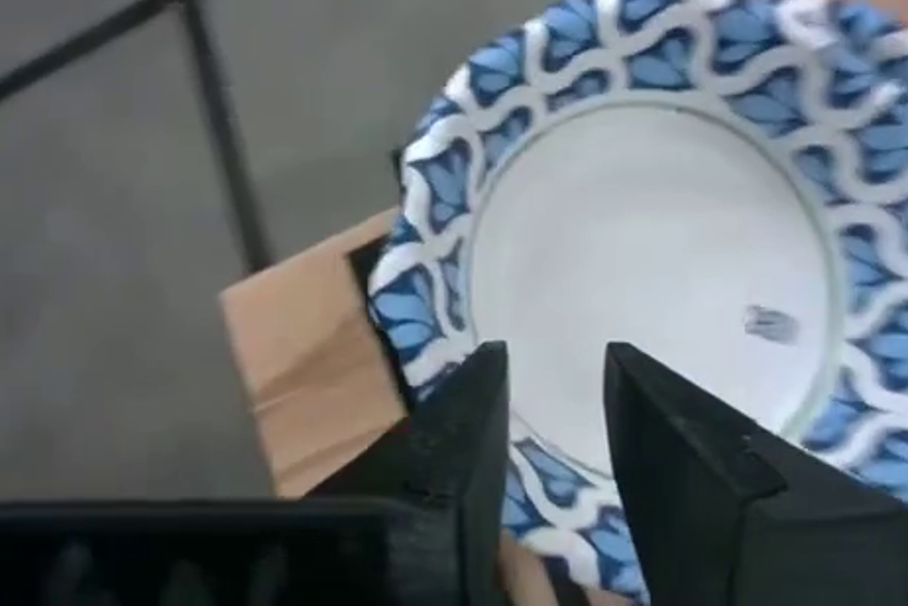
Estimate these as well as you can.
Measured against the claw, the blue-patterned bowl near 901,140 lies right.
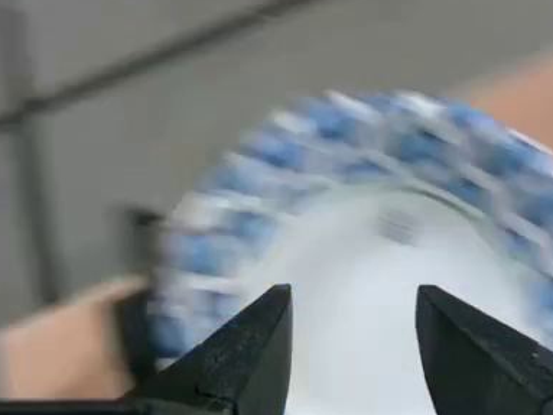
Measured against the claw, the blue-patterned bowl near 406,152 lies right.
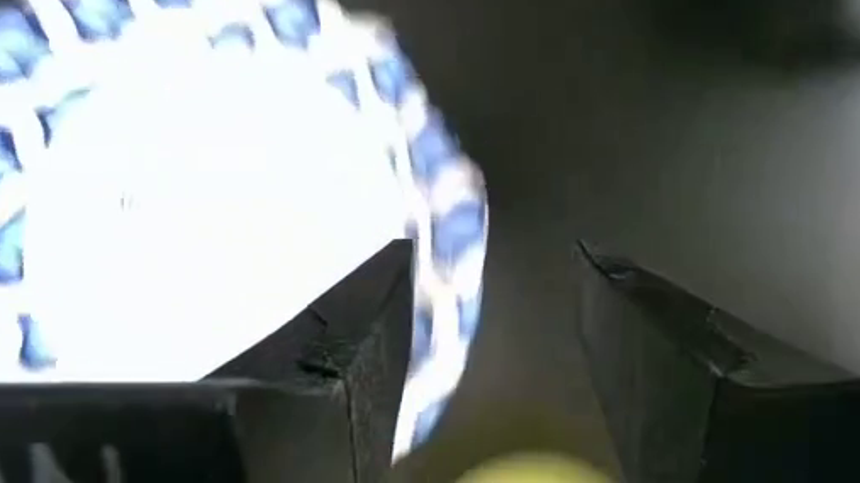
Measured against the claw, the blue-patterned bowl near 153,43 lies left.
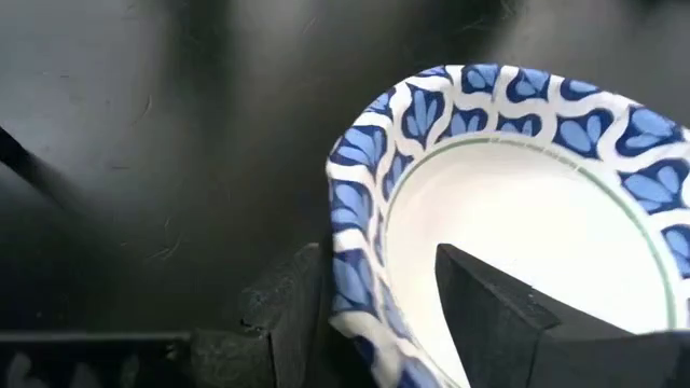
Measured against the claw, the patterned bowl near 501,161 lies right.
